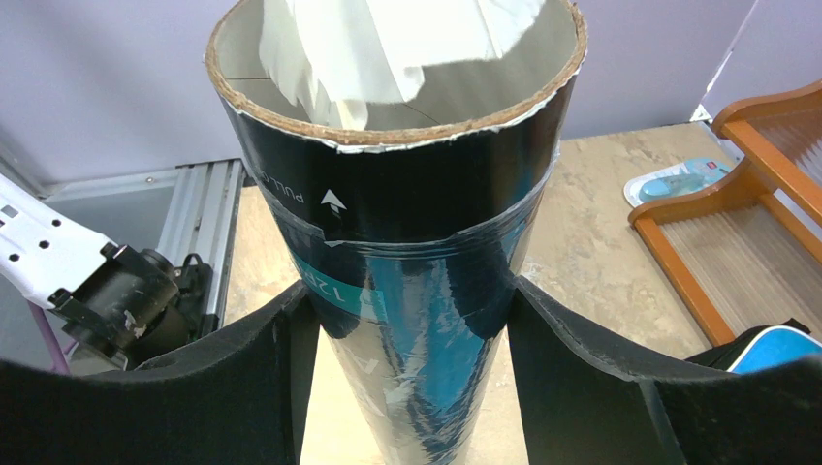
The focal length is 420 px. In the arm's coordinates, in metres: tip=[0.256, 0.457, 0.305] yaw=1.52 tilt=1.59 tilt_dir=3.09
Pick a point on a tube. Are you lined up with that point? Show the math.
Tube: at (406, 222)
Spot straight below the gripper: (414, 282)
Gap right in the picture ≈ 0.004 m
Gap up in the picture ≈ -0.039 m (measured parallel to the ground, though from here the point appears above the landing spot)
Picture right, in the arm's axes = (cos(yaw), sin(yaw)) = (cos(1.52), sin(1.52)) = (0.051, 0.999)
Picture up, in the arm's axes = (-sin(yaw), cos(yaw)) = (-0.999, 0.051)
Move = gap right × picture right + gap up × picture up = 0.004 × (0.051, 0.999) + (-0.039) × (-0.999, 0.051) = (0.039, 0.002) m
Goal = tip + move = (0.256, 0.457) + (0.039, 0.002) = (0.295, 0.459) m
Distance to move = √(0.039² + 0.002²) = 0.039 m
Lined up (within 0.02 m)? 0.039 ≥ 0.02, so no
